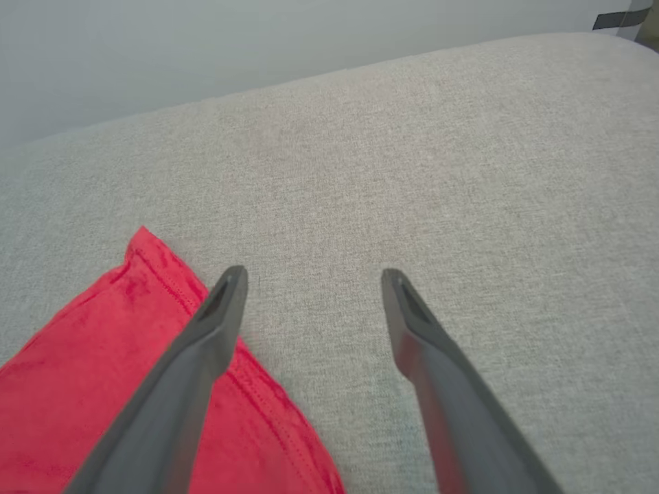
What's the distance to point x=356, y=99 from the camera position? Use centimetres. Point x=356, y=99 sits about 29.6 centimetres away.
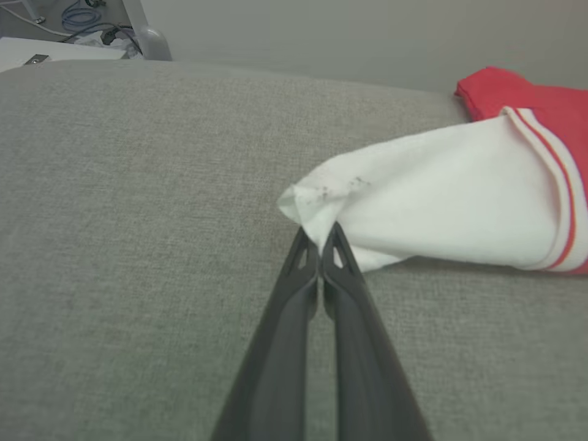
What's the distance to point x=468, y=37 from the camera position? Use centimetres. Point x=468, y=37 sits about 35.6 centimetres away.
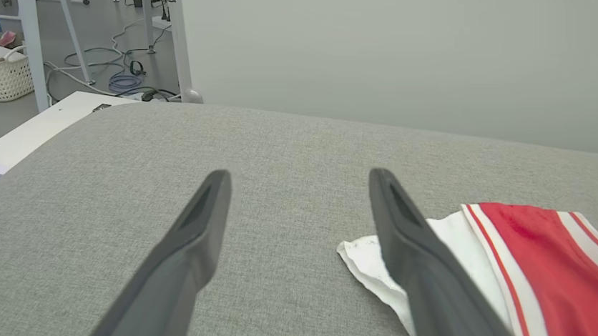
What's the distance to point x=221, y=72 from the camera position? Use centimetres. Point x=221, y=72 sits about 69.5 centimetres away.
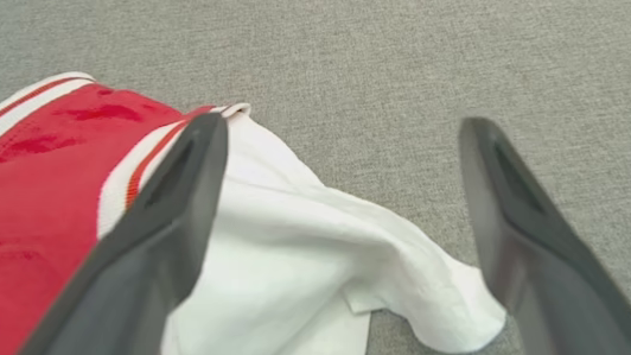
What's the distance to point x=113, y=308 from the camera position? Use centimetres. Point x=113, y=308 sits about 7.2 centimetres away.
